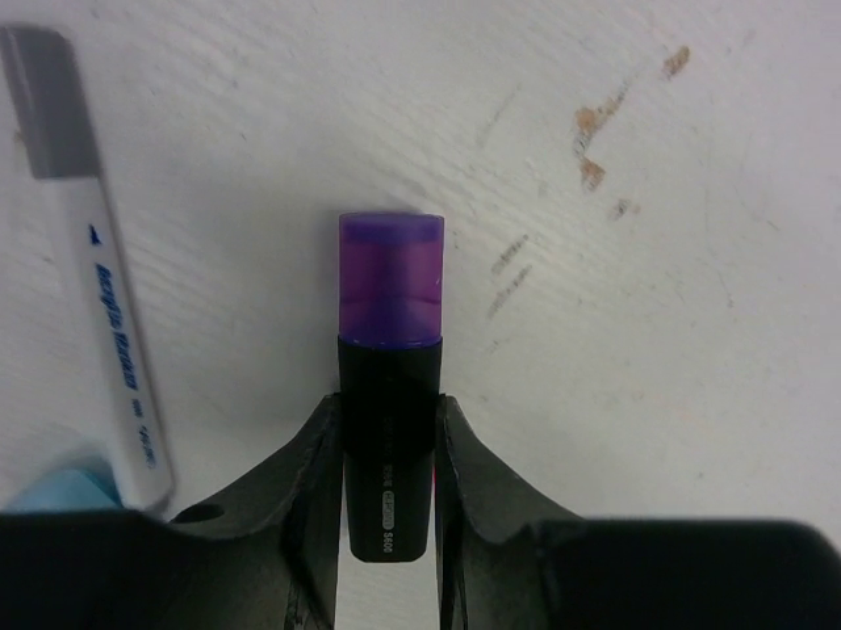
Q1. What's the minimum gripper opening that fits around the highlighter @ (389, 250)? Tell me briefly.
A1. Just about 26 mm.

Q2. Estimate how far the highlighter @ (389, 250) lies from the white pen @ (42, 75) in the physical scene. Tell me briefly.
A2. 81 mm

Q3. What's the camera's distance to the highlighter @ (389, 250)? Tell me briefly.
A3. 119 mm.

